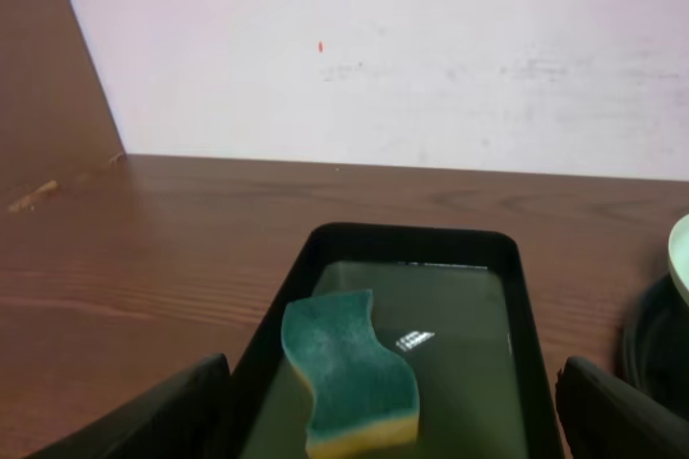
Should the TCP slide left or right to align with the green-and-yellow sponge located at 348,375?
Left
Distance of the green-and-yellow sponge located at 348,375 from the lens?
Roughly 25.7 cm
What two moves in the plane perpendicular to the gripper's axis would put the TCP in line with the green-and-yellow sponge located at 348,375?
Left 2.8 cm and down 12.1 cm
